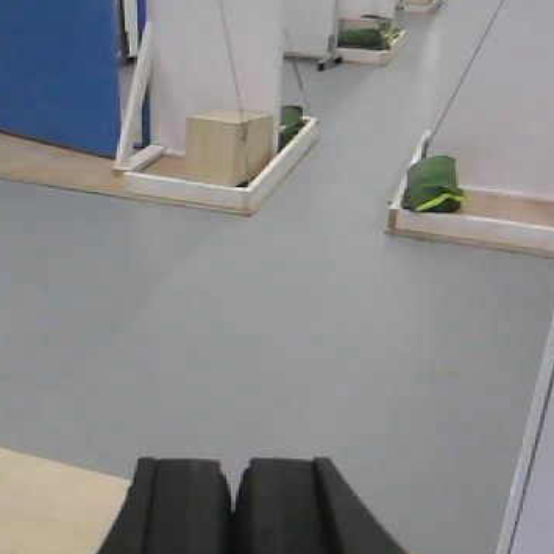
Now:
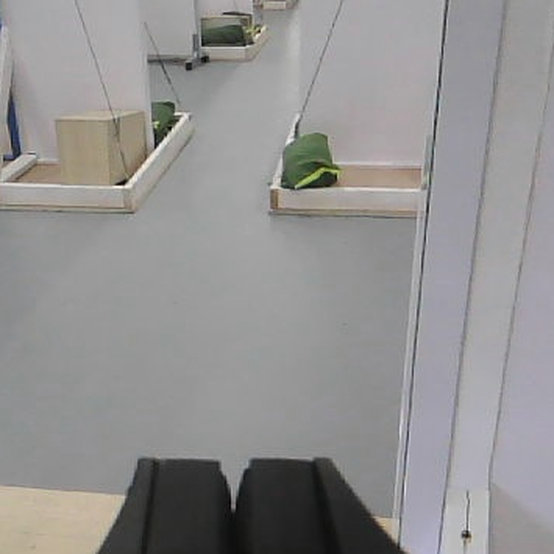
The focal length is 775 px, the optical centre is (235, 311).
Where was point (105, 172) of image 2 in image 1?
[228, 173]
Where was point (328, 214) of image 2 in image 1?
[447, 241]
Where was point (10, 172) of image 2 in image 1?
[138, 161]
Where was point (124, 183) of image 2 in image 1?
[245, 185]
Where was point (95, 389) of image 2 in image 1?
[197, 392]
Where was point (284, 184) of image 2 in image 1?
[405, 205]
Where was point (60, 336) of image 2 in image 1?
[168, 333]
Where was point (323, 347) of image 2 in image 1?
[425, 382]
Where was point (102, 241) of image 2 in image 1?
[217, 241]
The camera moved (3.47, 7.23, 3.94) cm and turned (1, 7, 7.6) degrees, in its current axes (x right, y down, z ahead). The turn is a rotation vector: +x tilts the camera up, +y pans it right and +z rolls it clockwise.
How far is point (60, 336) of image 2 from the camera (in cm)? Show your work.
Match in image 1: (168, 333)
Lens distortion: small
With the camera's turn undone = (168, 333) rotated by (-1, -7, -7.6) degrees = (76, 362)
Parallax in y = 362 - 336 = 26 px
Pixels from centre = 362 - 311 = 51 px
Depth = (focal length × move down - pixels from centre × move ahead) / parallax = (775 × 7.23 - 51 × 3.94) / 26 = (5603.25 - 200.94) / 26 = 5402.31 / 26 = 207.8 cm
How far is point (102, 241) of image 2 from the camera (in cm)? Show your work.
Match in image 1: (217, 241)
Lens distortion: small
With the camera's turn undone = (217, 241) rotated by (-1, -7, -7.6) degrees = (114, 263)
Parallax in y = 263 - 241 = 22 px
Pixels from centre = 263 - 311 = -48 px
Depth = (focal length × move down - pixels from centre × move ahead) / parallax = (775 × 7.23 - (-48) × 3.94) / 22 = (5603.25 - (-189.12)) / 22 = 5792.37 / 22 = 263.3 cm
